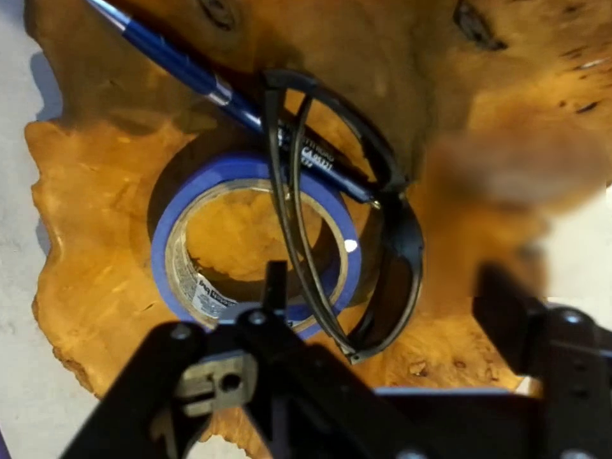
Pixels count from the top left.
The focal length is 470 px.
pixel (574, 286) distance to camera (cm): 26.0
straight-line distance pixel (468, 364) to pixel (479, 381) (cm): 0.9
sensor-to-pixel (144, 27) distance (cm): 16.1
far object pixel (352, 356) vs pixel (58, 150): pixel (352, 356)
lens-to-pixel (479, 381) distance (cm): 22.6
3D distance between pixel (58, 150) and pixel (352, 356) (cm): 15.2
